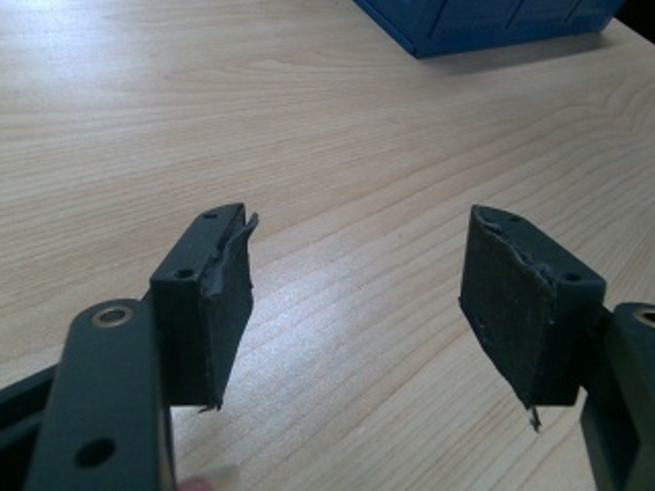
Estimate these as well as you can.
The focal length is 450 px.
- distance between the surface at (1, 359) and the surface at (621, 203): 30.0 centimeters
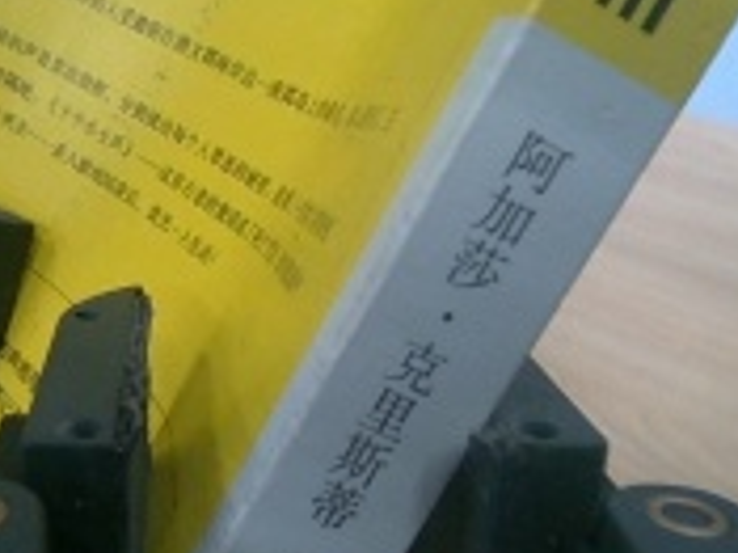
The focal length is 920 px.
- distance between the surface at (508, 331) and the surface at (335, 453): 1.6 centimeters
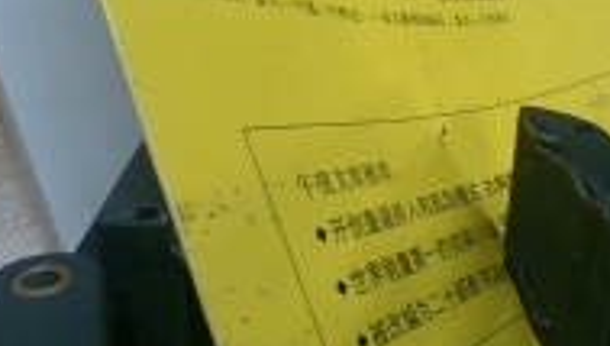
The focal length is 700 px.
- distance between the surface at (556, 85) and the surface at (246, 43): 7.7 centimeters
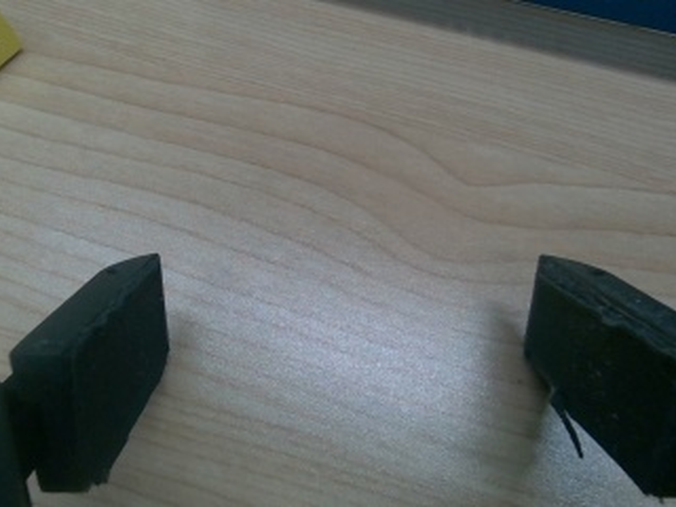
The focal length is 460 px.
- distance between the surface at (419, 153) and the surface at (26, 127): 11.2 centimeters
